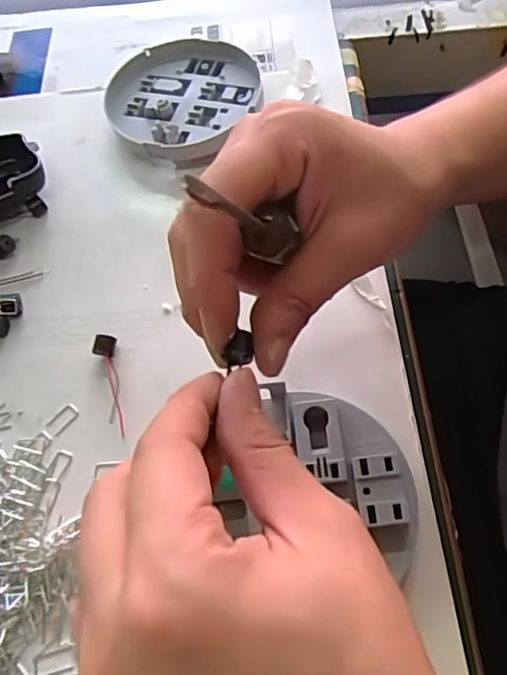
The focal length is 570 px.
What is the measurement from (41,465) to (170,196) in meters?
0.174

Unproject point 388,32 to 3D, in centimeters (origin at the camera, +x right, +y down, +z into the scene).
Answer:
(10.4, -23.6, 41.7)

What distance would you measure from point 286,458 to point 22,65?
39.7 centimetres

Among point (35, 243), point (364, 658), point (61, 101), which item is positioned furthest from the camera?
point (61, 101)

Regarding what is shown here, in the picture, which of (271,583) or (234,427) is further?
(234,427)

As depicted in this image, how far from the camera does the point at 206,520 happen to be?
14.2 cm

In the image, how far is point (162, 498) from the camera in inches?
5.74

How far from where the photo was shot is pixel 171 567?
0.432ft

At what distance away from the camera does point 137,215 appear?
1.154 feet

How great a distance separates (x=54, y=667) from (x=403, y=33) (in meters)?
0.454

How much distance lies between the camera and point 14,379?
315 millimetres

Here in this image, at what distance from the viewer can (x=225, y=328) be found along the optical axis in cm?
19.6

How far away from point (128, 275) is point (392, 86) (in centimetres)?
27.2

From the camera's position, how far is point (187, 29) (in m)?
0.433

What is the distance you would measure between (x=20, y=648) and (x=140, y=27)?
0.418 meters

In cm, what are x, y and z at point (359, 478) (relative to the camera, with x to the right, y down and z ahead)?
(4.7, 6.2, 25.5)

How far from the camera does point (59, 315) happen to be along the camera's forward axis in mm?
328

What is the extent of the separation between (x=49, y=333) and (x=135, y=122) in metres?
0.154

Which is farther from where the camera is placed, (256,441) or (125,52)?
(125,52)

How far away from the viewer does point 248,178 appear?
0.617 ft

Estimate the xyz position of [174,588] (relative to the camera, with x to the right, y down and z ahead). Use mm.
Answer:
(-17, 54, 129)

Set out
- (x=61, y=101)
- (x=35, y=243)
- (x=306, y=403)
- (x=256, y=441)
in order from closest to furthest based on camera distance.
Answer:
(x=256, y=441), (x=306, y=403), (x=35, y=243), (x=61, y=101)

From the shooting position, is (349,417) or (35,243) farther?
(35,243)
